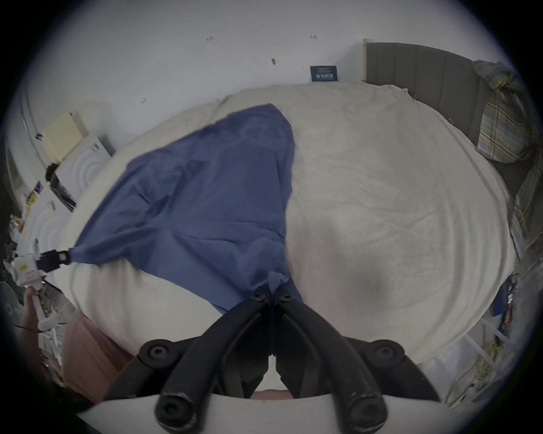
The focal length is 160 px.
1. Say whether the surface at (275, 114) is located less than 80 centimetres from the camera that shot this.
Yes.
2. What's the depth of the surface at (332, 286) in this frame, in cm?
~13.5 centimetres.
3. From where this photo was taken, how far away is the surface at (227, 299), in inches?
~5.7 inches.
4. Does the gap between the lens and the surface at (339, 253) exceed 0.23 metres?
No.
